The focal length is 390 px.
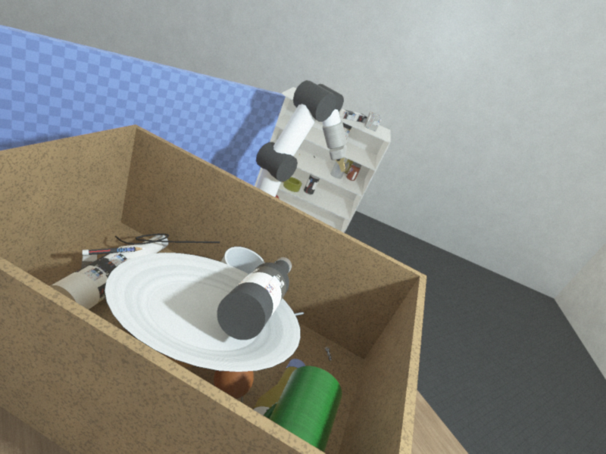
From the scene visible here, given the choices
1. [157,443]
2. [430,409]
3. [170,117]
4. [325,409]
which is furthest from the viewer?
[170,117]

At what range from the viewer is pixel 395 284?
0.668m

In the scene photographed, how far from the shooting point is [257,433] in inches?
12.89

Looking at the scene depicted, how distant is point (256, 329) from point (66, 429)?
0.773ft

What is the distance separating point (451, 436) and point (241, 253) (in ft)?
1.608

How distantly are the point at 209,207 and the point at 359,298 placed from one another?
328 mm

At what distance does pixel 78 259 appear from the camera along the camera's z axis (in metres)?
0.695

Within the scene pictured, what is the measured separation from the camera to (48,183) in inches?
23.42

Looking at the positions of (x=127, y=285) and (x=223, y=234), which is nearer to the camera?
(x=127, y=285)

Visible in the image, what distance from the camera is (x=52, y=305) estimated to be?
354 millimetres

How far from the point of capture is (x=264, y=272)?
0.539 m

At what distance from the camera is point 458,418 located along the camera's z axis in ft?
5.940

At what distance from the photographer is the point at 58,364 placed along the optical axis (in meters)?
0.387

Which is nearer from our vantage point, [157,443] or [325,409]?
[157,443]

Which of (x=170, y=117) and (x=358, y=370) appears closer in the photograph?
(x=358, y=370)

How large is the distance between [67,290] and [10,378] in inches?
5.93

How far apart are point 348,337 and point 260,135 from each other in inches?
25.40

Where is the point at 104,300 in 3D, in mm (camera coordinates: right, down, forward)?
(-330, 121, 642)

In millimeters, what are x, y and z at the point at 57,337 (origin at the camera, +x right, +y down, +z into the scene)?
(-235, 106, 370)

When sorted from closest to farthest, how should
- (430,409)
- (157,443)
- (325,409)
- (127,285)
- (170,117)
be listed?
(157,443), (325,409), (127,285), (430,409), (170,117)

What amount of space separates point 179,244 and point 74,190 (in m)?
0.215

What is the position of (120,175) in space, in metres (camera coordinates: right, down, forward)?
(-0.352, -0.100, 0.744)

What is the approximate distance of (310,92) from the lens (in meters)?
0.889
